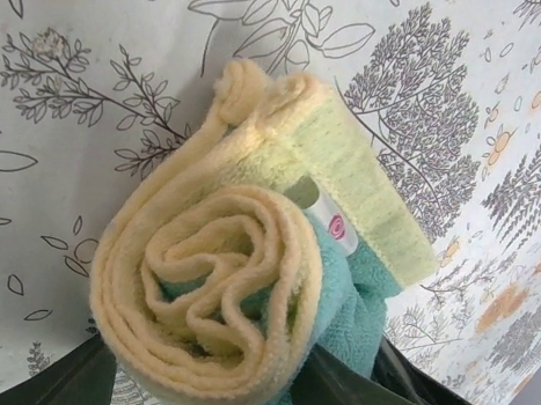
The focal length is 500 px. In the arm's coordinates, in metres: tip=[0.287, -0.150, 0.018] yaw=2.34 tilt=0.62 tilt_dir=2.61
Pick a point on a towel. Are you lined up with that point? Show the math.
Towel: pixel (238, 278)
Where the gripper would land if lowered straight down: (199, 342)
Error right in the image ≈ -0.001 m
Error up in the image ≈ 0.037 m
Image right, in the arm's axes = (cos(yaw), sin(yaw)) = (cos(2.34), sin(2.34)) = (-0.696, 0.718)
Image up, in the arm's axes = (-sin(yaw), cos(yaw)) = (-0.718, -0.696)
Move = error right × image right + error up × image up = -0.001 × (-0.696, 0.718) + 0.037 × (-0.718, -0.696) = (-0.026, -0.026) m
New position = tip + move = (0.287, -0.150) + (-0.026, -0.026) = (0.261, -0.176) m
Distance to move = √((-0.026)² + (-0.026)²) = 0.037 m
Lined up (within 0.02 m)? 0.037 ≥ 0.02, so no
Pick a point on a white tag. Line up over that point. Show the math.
White tag: pixel (323, 211)
Where the gripper would land if lowered straight down: (199, 342)
Error right in the image ≈ 0.036 m
Error up in the image ≈ 0.036 m
Image right, in the arm's axes = (cos(yaw), sin(yaw)) = (cos(2.34), sin(2.34)) = (-0.696, 0.718)
Image up, in the arm's axes = (-sin(yaw), cos(yaw)) = (-0.718, -0.696)
Move = error right × image right + error up × image up = 0.036 × (-0.696, 0.718) + 0.036 × (-0.718, -0.696) = (-0.051, 0.001) m
New position = tip + move = (0.287, -0.150) + (-0.051, 0.001) = (0.236, -0.149) m
Distance to move = √((-0.051)² + 0.001²) = 0.051 m
Lined up to begin with (within 0.02 m)? 0.051 ≥ 0.02, so no
